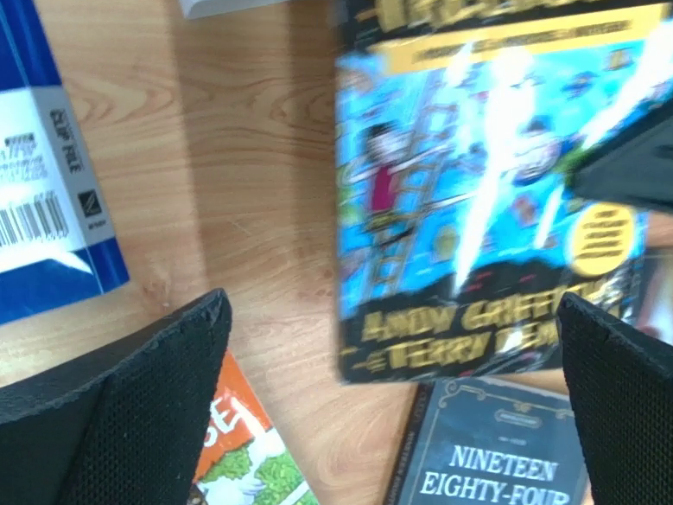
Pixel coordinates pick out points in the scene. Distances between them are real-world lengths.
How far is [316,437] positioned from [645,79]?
0.833 ft

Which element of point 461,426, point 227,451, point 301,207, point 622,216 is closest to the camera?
point 622,216

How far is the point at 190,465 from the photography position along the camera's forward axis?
127 millimetres

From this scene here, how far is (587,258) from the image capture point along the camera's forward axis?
0.728 feet

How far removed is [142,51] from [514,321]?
0.213 metres

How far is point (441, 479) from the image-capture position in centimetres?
35.2

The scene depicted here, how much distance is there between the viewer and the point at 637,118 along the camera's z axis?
202 millimetres

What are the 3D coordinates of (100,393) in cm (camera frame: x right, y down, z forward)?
(-3.5, 2.1, 8.9)

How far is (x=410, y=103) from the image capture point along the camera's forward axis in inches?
7.88

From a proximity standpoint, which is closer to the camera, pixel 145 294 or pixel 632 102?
pixel 632 102

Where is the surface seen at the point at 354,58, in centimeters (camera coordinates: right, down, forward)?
(0.7, -6.8, 19.5)

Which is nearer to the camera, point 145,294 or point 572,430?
point 145,294

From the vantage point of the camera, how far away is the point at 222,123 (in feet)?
0.962

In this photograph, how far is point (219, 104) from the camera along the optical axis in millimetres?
292

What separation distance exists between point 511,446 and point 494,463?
0.054 ft

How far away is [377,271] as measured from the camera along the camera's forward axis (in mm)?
223

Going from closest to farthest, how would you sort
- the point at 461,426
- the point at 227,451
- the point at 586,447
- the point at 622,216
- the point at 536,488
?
the point at 586,447
the point at 622,216
the point at 227,451
the point at 461,426
the point at 536,488

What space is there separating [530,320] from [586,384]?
11.2cm

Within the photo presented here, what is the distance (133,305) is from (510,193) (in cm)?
18.8

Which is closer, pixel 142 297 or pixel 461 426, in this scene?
pixel 142 297

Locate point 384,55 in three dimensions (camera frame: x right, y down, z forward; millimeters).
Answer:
(17, -69, 194)

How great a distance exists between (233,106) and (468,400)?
0.744 feet

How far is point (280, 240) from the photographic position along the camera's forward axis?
1.025 feet
